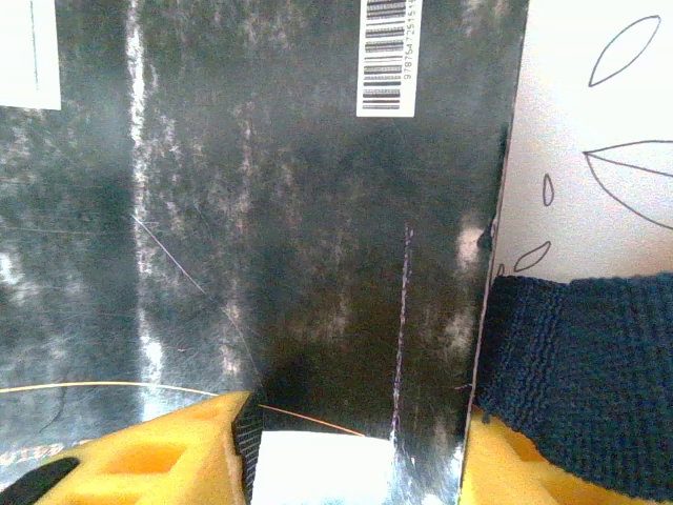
the barcode located at x=387, y=53 vertical alignment error from the tool axis, hand camera (meters):
0.07 up
